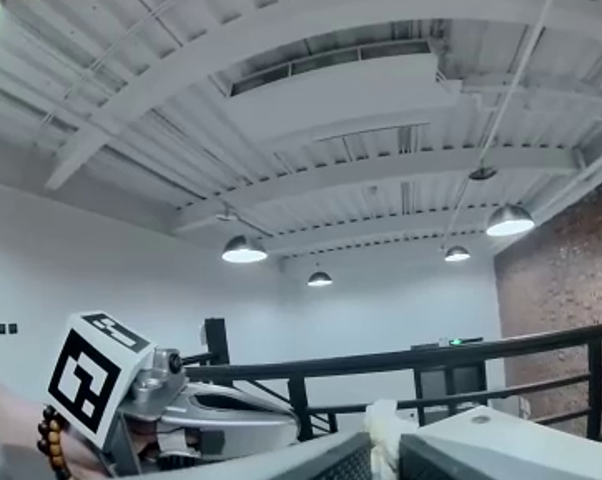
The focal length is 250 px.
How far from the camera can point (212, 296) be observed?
467.2cm

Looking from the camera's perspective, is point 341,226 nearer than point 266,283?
Yes

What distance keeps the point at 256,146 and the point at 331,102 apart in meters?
1.241

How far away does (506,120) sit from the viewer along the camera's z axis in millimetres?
2113

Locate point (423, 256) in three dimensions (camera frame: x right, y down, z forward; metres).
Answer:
(3.067, 0.316, 5.974)

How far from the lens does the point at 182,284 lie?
162.72 inches

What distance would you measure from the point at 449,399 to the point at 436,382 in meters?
6.001

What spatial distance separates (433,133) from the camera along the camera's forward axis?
2495 millimetres

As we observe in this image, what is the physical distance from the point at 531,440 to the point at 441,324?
595.2cm

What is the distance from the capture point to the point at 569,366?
6.539 ft

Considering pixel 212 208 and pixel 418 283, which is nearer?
pixel 212 208

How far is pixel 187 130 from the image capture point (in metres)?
2.590

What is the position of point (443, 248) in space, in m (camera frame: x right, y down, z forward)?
(3.272, 0.057, 5.351)

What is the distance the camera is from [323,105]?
1936 millimetres

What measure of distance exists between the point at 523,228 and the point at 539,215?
5.746 feet

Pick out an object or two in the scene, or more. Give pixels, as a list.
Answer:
- small white tissue (383, 454)

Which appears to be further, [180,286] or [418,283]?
[418,283]

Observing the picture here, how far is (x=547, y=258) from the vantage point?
287.5 centimetres
